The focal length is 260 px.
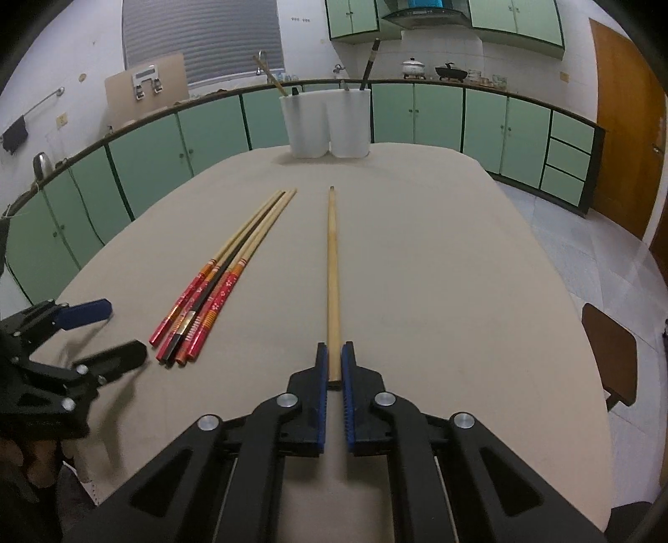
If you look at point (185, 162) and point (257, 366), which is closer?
point (257, 366)

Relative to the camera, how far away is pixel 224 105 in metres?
1.182

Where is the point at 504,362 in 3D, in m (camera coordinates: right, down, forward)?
(0.094, 0.043, 0.114)

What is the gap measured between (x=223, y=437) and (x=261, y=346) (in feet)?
0.259

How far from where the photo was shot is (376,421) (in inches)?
2.77

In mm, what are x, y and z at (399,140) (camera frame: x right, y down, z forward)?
(627, -1384, 2140)

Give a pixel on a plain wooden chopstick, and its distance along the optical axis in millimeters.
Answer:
[332, 267], 180 millimeters

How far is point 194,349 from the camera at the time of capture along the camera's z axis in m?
0.134

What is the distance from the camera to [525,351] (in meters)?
0.116

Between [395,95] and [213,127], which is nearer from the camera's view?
[213,127]

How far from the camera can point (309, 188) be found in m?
0.308

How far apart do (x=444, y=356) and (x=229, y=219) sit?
0.834ft

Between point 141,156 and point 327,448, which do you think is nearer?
point 327,448

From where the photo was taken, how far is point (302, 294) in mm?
167

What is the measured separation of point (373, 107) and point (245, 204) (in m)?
2.460

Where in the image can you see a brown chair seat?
(611,351)

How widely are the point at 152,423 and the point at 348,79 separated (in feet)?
8.239

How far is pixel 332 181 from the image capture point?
0.322 metres

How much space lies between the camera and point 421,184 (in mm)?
299
